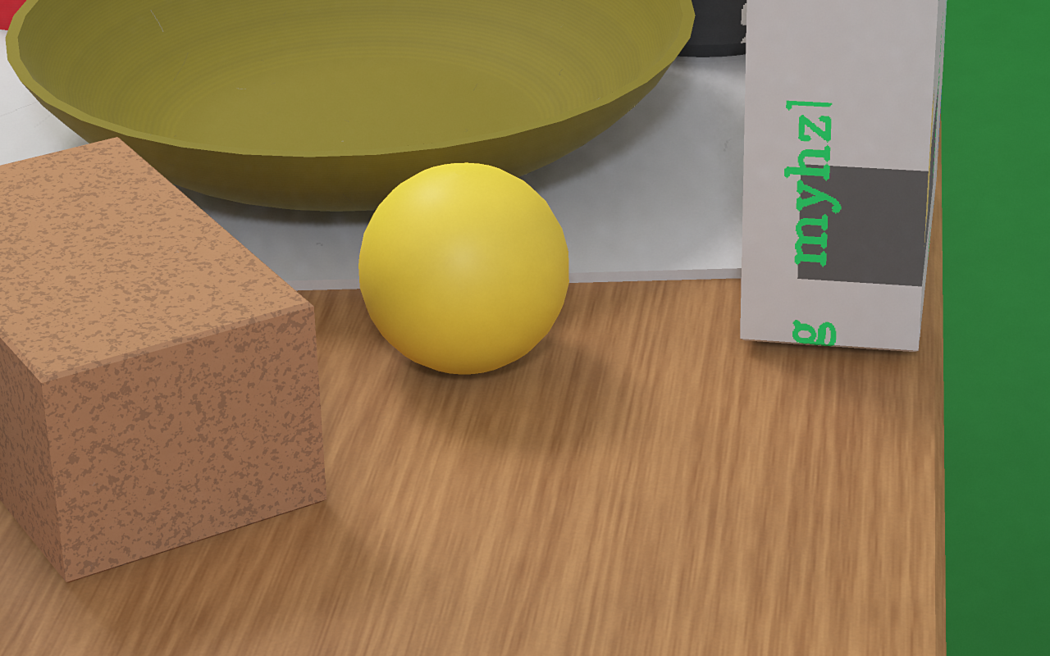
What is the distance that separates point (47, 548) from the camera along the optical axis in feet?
1.61

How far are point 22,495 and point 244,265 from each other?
0.06 metres

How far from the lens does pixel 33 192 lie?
0.54 metres

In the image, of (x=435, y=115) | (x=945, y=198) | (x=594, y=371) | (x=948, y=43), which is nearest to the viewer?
(x=594, y=371)

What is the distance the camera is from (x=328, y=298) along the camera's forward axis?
58.8cm

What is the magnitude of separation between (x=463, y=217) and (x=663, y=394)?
0.06 meters

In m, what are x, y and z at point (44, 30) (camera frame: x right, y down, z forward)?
(-0.120, -0.074, 0.652)

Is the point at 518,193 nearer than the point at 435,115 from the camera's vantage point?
Yes

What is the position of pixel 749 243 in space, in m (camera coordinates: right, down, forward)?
(0.047, -0.018, 0.549)

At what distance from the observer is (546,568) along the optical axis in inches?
19.26

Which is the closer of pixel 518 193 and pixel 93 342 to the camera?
pixel 93 342

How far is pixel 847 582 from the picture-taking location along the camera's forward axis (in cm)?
48.3

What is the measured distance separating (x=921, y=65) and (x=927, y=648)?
0.12 metres

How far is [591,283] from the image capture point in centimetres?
59.2

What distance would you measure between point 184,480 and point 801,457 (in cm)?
12.3

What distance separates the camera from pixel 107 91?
0.66 m

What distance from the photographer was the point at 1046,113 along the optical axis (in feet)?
8.41

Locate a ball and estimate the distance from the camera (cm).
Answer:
(463,268), 52.8 cm
